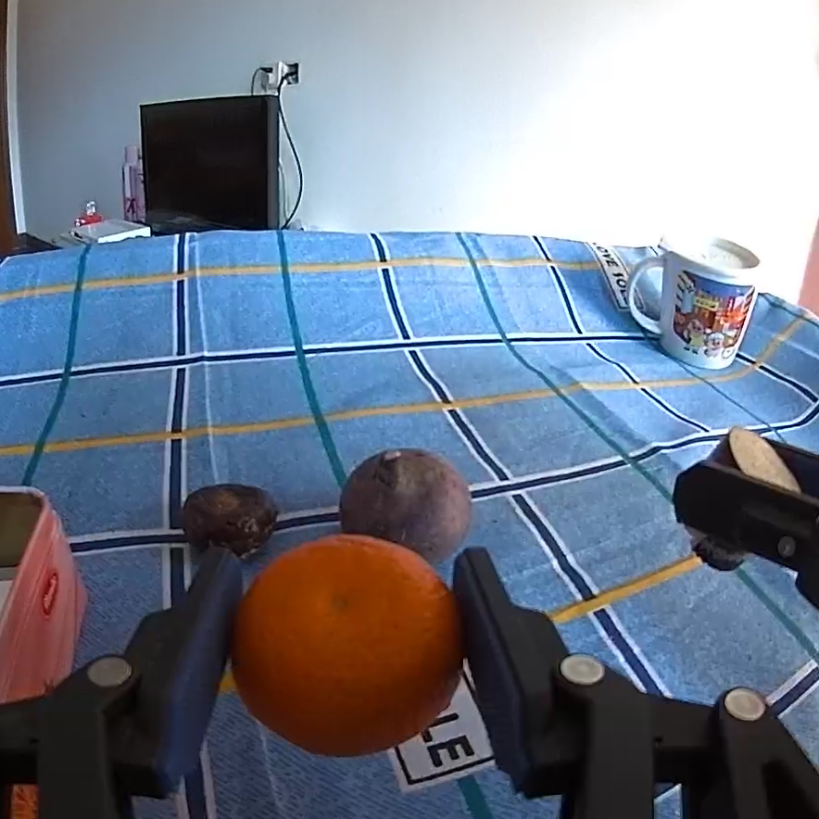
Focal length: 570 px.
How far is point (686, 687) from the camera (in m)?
0.16
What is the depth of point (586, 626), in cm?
19.1
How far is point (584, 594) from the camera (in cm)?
20.4
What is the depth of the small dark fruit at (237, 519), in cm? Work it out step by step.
Physical size ~ 3.7 cm
Endpoints: (181, 512), (274, 525)
Size in pixels = sqrt((274 - 181)**2 + (525 - 512)**2) = 94 px
Distance from the camera = focal length * physical size / size in pixels = 570 * 3.7 / 94 = 22.4 cm
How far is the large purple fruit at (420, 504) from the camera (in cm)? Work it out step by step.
Physical size ~ 4.9 cm
Endpoints: (347, 475), (470, 525)
Size in pixels = sqrt((470 - 347)**2 + (525 - 475)**2) = 133 px
Distance from the camera = focal length * physical size / size in pixels = 570 * 4.9 / 133 = 21.0 cm
